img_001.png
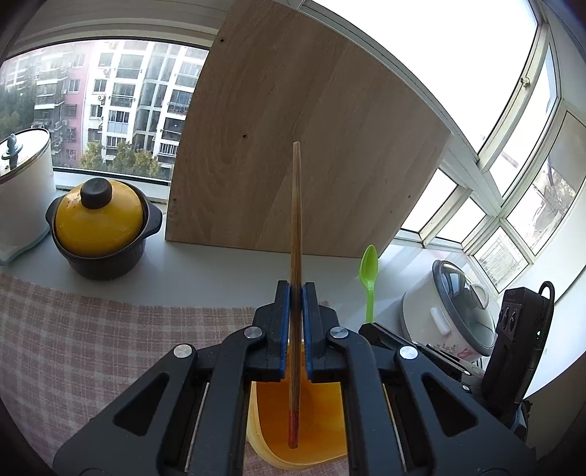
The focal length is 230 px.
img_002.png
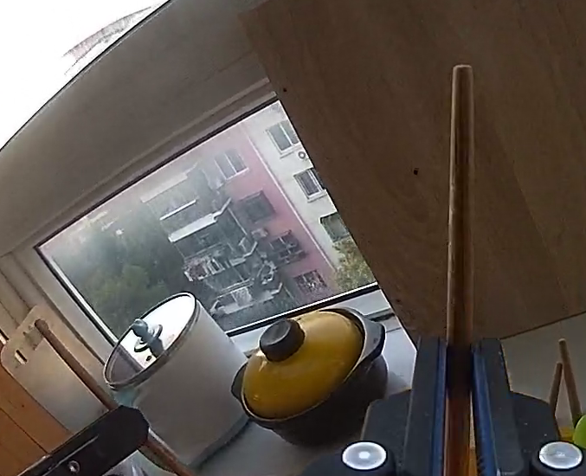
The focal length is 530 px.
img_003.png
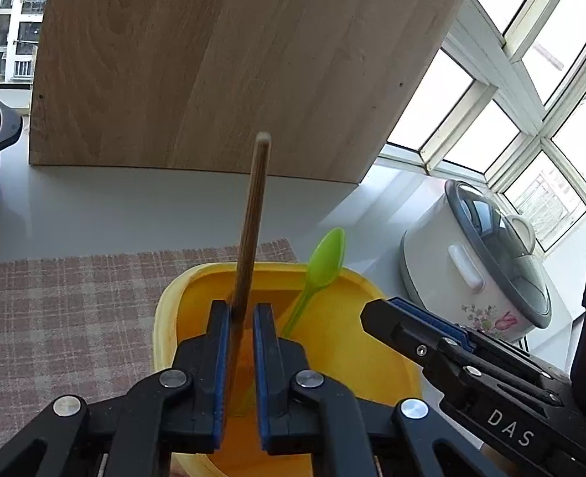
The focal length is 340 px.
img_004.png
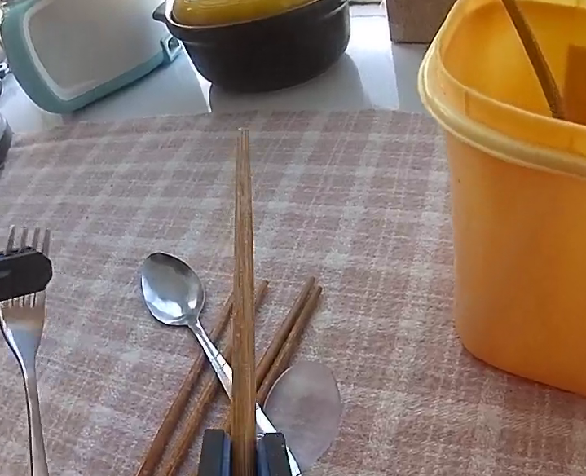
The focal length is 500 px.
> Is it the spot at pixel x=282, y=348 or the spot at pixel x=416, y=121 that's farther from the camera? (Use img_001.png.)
spot at pixel x=416, y=121
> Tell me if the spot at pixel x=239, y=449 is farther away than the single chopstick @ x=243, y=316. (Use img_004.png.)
no
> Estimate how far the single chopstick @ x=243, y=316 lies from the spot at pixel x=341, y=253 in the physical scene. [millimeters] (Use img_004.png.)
149
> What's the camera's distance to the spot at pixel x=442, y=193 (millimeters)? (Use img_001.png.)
763
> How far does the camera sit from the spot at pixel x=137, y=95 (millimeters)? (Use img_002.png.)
581
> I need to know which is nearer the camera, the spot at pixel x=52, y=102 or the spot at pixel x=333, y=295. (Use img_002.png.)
spot at pixel x=52, y=102
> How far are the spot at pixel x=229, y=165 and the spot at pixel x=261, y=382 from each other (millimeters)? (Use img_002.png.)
280
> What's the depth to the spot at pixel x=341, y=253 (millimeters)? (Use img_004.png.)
284
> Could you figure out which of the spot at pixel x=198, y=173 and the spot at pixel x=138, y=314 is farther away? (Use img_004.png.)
spot at pixel x=198, y=173
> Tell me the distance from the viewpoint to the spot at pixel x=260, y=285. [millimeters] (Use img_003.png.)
194
